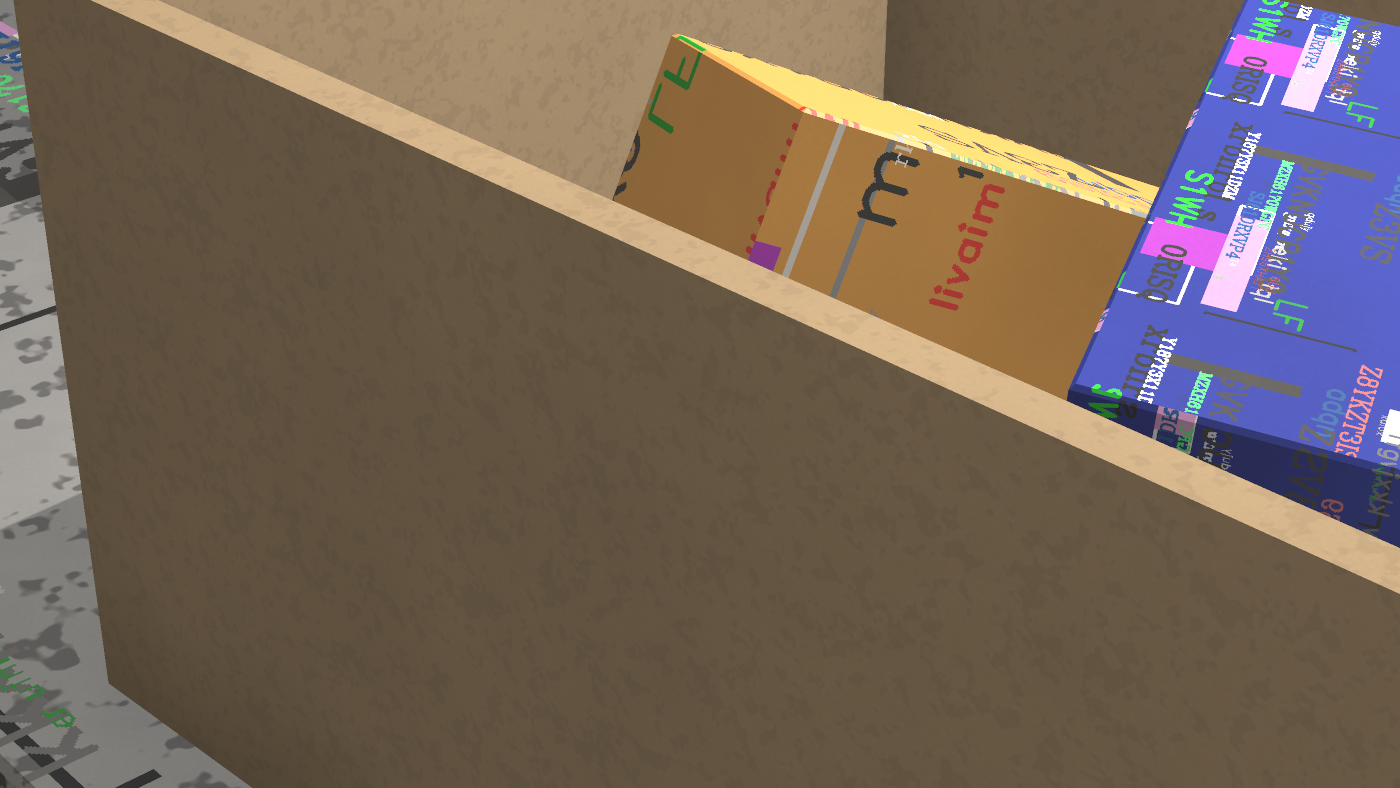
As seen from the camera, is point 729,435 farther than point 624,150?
No

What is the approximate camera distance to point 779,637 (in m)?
0.40

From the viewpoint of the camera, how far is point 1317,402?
1.228 feet

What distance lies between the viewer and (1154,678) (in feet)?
1.12

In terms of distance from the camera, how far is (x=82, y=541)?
62.5 centimetres

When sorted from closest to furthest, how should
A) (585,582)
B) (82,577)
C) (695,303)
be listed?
(695,303)
(585,582)
(82,577)

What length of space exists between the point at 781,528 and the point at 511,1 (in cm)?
22.7

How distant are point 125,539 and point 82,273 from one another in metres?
0.06

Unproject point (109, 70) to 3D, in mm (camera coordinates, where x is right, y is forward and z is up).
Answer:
(-110, 478, 60)

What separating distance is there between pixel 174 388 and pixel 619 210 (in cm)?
14.2

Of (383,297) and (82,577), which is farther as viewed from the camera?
(82,577)

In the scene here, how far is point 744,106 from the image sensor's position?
1.592 ft

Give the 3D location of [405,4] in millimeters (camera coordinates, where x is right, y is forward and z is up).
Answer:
(-64, 555, 84)

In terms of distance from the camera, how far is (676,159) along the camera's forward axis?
19.84 inches

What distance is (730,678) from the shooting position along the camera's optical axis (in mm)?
409

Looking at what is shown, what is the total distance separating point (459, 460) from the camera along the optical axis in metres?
0.44

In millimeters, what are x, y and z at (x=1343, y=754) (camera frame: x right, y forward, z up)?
(81, 324, -45)

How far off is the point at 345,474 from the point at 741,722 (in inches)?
3.94

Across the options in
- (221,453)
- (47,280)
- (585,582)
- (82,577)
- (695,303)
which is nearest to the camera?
(695,303)

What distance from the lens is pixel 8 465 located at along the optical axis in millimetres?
655

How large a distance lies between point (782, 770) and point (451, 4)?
224mm

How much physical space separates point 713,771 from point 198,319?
140 mm

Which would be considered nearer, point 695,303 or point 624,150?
point 695,303
